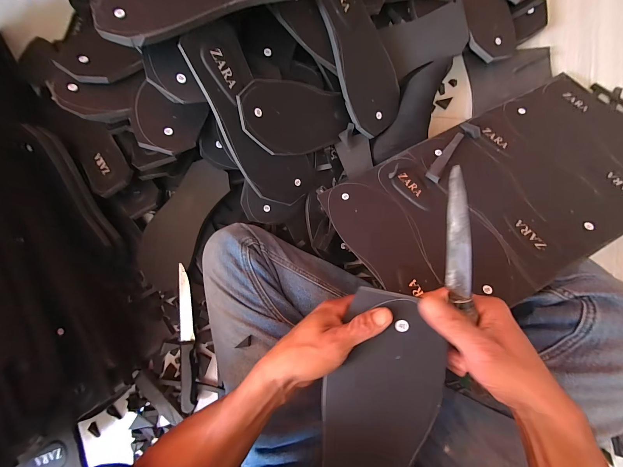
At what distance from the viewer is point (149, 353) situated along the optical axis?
0.509m

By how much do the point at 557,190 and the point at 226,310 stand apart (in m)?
0.504

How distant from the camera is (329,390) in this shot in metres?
0.257

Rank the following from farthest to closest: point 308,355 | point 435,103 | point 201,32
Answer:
1. point 435,103
2. point 201,32
3. point 308,355

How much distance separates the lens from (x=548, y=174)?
0.393m

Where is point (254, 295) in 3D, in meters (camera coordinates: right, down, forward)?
(-0.079, 0.087, 0.374)

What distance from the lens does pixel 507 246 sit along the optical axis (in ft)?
1.153

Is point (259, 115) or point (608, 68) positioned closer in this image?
point (259, 115)

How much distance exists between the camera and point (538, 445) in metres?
0.218

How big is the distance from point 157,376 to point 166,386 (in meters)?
0.028

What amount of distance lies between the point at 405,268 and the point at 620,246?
1.326 ft

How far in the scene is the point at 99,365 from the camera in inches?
16.33

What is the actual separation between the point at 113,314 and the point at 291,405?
360 millimetres

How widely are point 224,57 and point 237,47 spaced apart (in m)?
0.023

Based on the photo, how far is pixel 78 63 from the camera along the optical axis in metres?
0.380

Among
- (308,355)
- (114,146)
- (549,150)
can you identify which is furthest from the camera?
(114,146)

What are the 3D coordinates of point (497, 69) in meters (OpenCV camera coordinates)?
(0.342, -0.302, 0.491)

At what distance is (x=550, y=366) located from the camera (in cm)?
30.8

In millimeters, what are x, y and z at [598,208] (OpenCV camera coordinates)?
(396, -34, 368)

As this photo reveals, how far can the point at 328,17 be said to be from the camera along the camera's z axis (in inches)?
15.05

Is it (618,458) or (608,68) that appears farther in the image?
(608,68)

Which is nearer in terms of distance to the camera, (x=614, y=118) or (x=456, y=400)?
(x=456, y=400)

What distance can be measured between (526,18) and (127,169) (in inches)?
30.40
